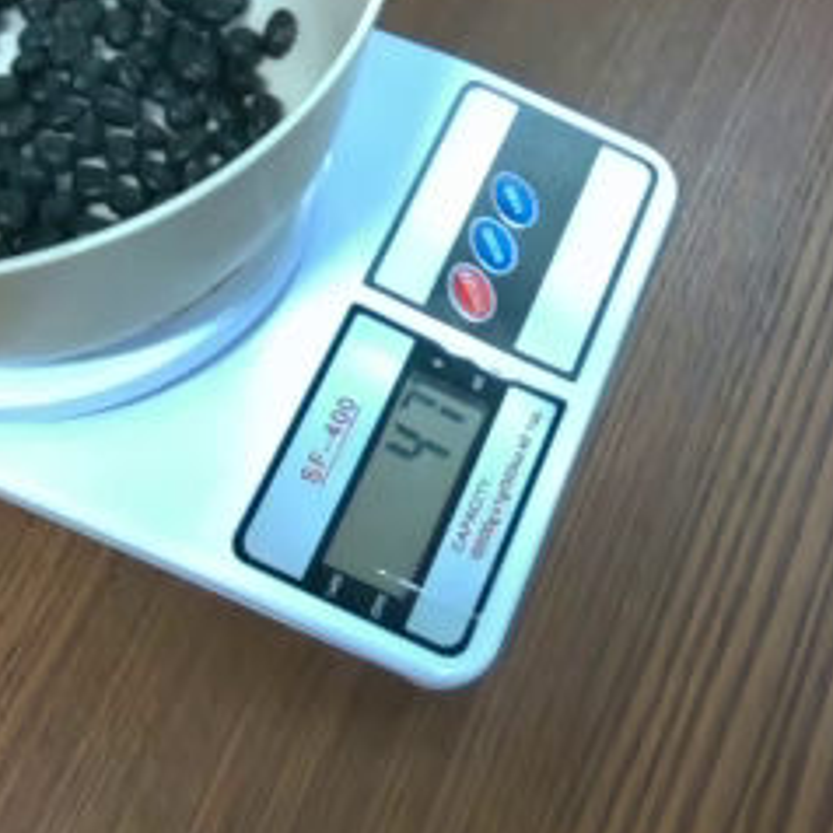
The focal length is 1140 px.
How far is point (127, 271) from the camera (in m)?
0.190
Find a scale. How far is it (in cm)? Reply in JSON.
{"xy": [320, 442], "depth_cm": 25.7}
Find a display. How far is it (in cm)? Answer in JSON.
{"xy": [411, 474], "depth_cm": 25.8}
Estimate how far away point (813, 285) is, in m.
0.302
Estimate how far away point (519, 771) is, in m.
0.255
